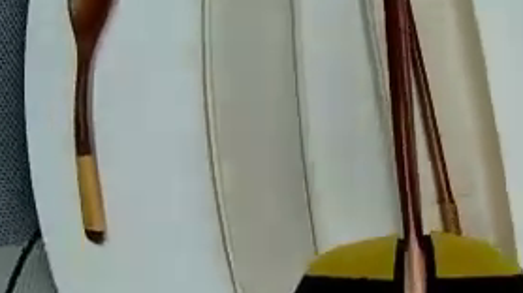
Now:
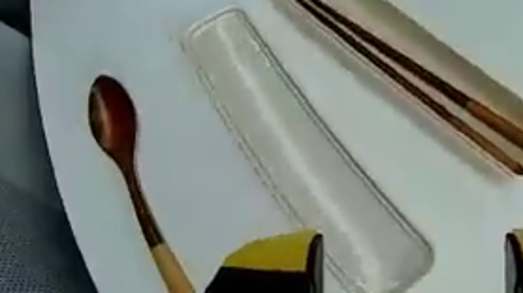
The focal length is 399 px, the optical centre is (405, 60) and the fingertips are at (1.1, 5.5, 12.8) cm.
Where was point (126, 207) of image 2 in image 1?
[70, 98]
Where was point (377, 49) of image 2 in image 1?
[409, 56]
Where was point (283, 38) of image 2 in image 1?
out of view
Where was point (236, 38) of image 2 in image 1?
out of view
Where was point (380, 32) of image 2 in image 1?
[435, 35]
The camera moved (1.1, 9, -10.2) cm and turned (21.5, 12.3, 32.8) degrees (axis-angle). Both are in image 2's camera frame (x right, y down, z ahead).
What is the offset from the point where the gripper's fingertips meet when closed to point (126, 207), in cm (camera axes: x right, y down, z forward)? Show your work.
In image 1: (70, 98)
Lens distortion: too large to triangulate
Estimated depth ≈ 20.2 cm
Right of the camera ≈ -18.3 cm
Down from the camera ≈ 9.7 cm
Offset = (right, down, depth) − fingertips = (-18.3, 9.7, 20.2) − (1.1, 5.5, 12.8) = (-19.4, 4.2, 7.4) cm
Between the fingers? no
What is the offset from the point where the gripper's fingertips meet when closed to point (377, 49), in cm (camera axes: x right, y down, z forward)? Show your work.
In image 1: (409, 56)
Lens distortion: small
Corrected for the turn = (409, 56) rotated by (-21.5, -12.3, -32.8) degrees = (365, 230)
Parallax in y = 230 − 49 = 181 px
Pixels from centre = 230 − 60 = 170 px
Depth = (focal length × move down − pixels from centre × move ahead) / parallax = (399 × 9 − 170 × (-10.2)) / 181 = (3591 − (-1734)) / 181 = 5325 / 181 = 29.4 cm
Right of the camera = (x − centre x) × depth / focal length = (377 − 405) × 29.4 / 399 = -2.1 cm
Down from the camera = (y − centre y) × depth / focal length = (49 − 60) × 29.4 / 399 = -0.8 cm
Offset = (right, down, depth) − fingertips = (-2.1, -0.8, 29.4) − (1.1, 5.5, 12.8) = (-3.2, -6.3, 16.6) cm
Between the fingers? no
